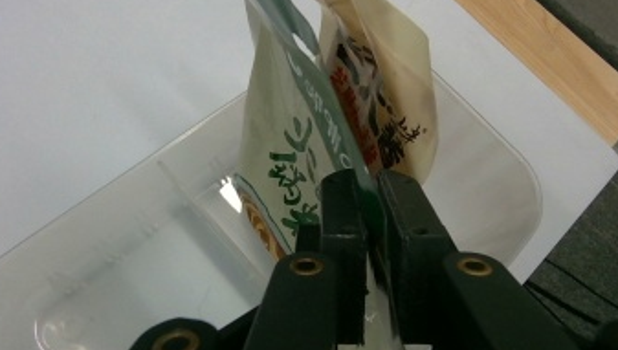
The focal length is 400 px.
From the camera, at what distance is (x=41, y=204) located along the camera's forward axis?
236mm

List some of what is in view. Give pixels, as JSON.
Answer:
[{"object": "clear plastic tub", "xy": [81, 268]}]

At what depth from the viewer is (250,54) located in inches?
11.14

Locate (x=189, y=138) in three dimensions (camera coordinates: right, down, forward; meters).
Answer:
(-0.075, -0.023, 0.255)

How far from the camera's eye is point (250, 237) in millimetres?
238

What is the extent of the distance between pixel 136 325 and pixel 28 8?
0.23 meters

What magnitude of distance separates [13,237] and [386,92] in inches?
9.10

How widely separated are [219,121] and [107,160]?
0.07 m

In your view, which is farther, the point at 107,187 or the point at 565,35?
the point at 565,35

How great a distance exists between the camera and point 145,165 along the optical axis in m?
0.25

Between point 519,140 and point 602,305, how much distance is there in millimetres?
876

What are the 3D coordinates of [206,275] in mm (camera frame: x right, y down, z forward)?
(-58, 57, 230)

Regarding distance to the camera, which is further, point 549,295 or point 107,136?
point 549,295

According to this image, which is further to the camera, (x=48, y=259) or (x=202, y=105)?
(x=202, y=105)

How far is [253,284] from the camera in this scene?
230 mm

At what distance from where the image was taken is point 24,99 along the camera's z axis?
0.26 meters

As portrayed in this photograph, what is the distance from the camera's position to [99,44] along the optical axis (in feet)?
0.90

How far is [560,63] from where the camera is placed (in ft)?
1.09
